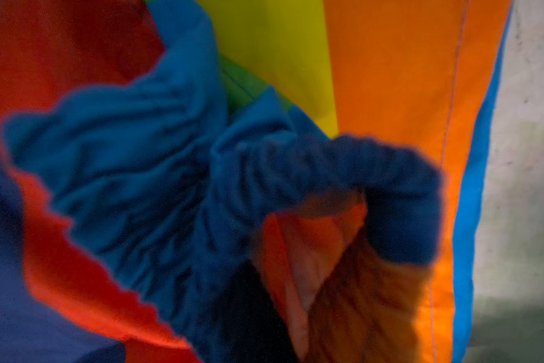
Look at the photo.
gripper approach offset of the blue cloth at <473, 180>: 0.030 metres
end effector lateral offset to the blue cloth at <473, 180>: right: 0.097 metres
